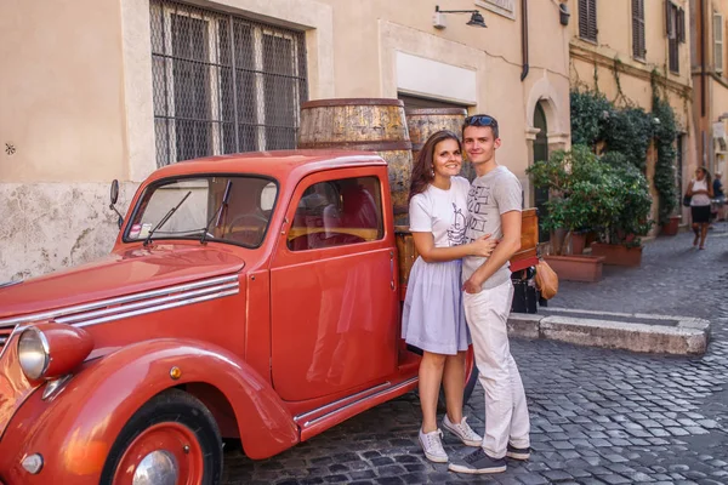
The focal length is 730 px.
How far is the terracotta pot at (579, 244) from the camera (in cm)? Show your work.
Edges: (578, 232), (578, 254)
True span ≈ 35.4 cm
Apparent span = 254 − 232 = 22 px
Distance = focal length × true span / apparent span = 730 × 35.4 / 22 = 1174.6 cm
